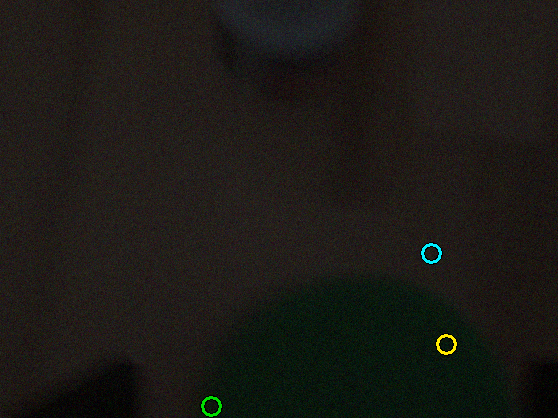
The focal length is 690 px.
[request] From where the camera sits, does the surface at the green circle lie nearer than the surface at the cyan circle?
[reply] yes
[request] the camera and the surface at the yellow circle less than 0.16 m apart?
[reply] yes
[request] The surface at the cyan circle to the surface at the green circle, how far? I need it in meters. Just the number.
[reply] 0.116
